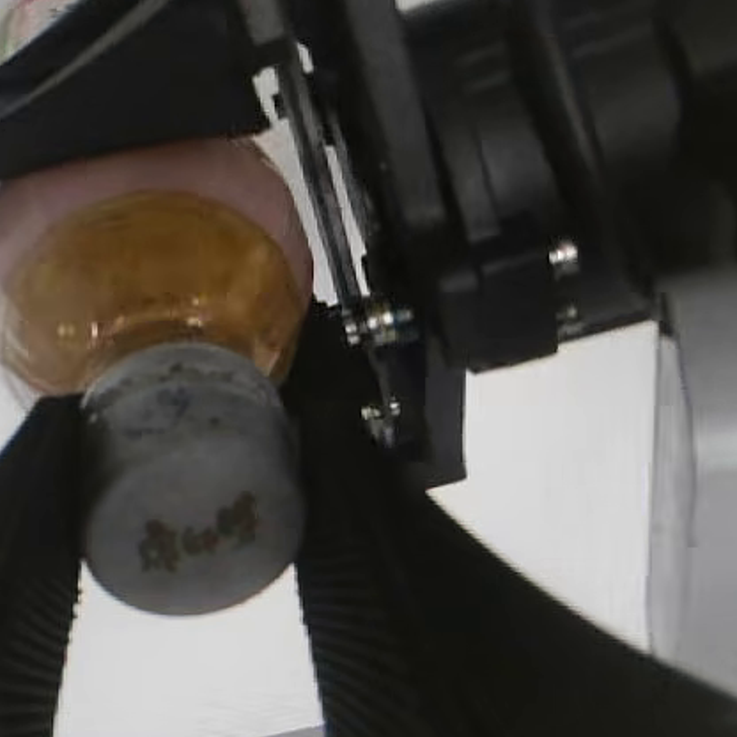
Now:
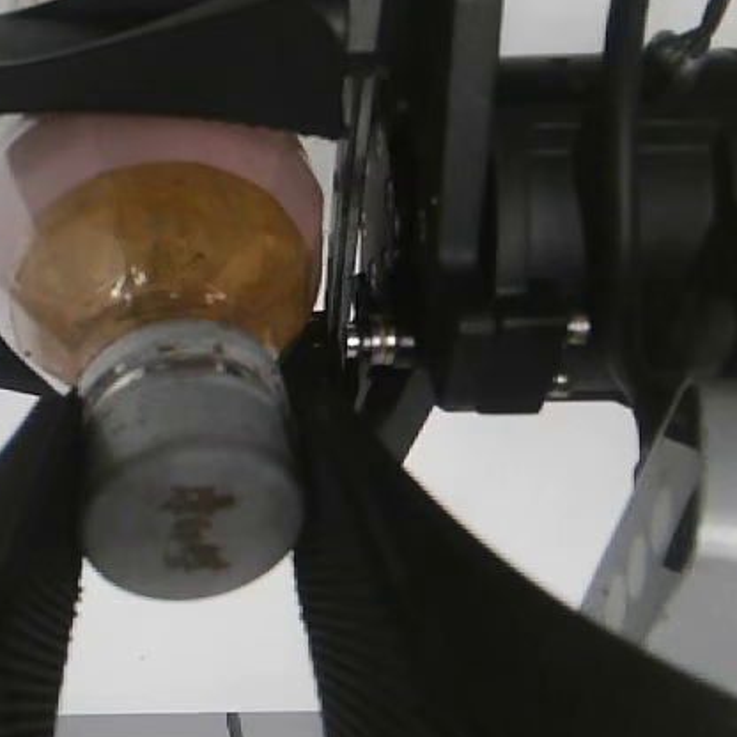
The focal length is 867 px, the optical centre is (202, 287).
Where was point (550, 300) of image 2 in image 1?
[531, 233]
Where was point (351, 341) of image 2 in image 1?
[349, 327]
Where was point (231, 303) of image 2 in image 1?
[210, 320]
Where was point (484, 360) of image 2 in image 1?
[477, 312]
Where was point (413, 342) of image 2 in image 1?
[410, 314]
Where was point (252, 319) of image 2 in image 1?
[236, 331]
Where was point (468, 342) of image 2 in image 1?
[454, 300]
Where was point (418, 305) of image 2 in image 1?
[403, 272]
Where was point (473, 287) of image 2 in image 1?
[446, 242]
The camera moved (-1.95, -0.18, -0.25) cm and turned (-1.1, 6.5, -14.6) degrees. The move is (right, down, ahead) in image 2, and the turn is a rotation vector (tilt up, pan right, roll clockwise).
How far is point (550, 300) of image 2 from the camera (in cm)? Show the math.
Match in image 1: (531, 233)
Lens distortion: small
Without the rotation = (531, 233) rotated by (1.1, -6.5, 14.6) degrees = (429, 288)
Disparity in x = 429 − 550 = -121 px
Pixels from centre = 429 − 202 = 227 px
Depth = (focal length × move right − pixels from centre × move ahead) / disparity = (867 × (-1.95) − 227 × (-0.25)) / (-121) = (-1690.65 − (-56.75)) / (-121) = -1633.9 / (-121) = 13.5 cm
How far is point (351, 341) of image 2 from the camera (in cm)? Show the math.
Match in image 1: (349, 327)
Lens distortion: small
Without the rotation = (349, 327) rotated by (1.1, -6.5, 14.6) degrees = (238, 333)
Disparity in x = 238 − 351 = -113 px
Pixels from centre = 238 − 202 = 36 px
Depth = (focal length × move right − pixels from centre × move ahead) / disparity = (867 × (-1.95) − 36 × (-0.25)) / (-113) = (-1690.65 − (-9)) / (-113) = -1681.65 / (-113) = 14.9 cm
